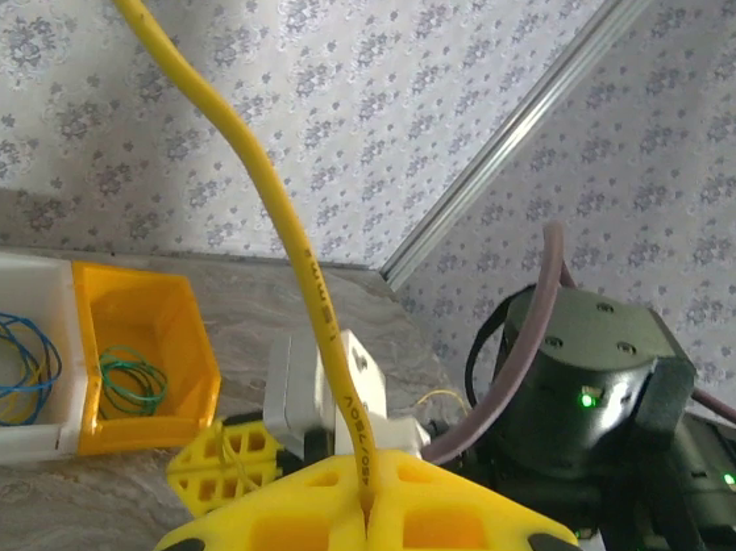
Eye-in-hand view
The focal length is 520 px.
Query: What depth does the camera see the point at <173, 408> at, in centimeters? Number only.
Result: 52.2
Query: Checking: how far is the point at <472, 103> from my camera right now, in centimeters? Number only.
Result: 83.7
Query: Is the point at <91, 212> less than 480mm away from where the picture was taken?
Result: no
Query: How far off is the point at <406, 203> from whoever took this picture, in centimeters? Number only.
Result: 95.3
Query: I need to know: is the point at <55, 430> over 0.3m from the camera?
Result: yes
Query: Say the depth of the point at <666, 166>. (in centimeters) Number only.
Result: 78.2
